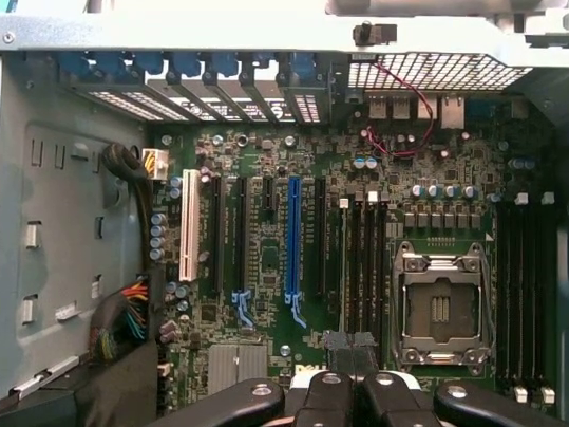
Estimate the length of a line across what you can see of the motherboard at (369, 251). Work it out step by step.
Actual size ≈ 31.4 cm
Endpoints: (155, 260), (548, 245)
Size in the image = √((548 - 155)² + (260 - 245)²) = 393 px
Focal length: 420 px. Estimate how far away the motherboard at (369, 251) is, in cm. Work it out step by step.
Depth = focal length · actual size / size in the image = 420 · 31.4 / 393 = 33.6 cm
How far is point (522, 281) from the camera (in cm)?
32.6
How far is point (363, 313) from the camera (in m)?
0.33
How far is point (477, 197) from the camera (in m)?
0.33
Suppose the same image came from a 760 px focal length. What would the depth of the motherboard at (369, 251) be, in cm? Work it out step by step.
Depth = focal length · actual size / size in the image = 760 · 31.4 / 393 = 60.7 cm
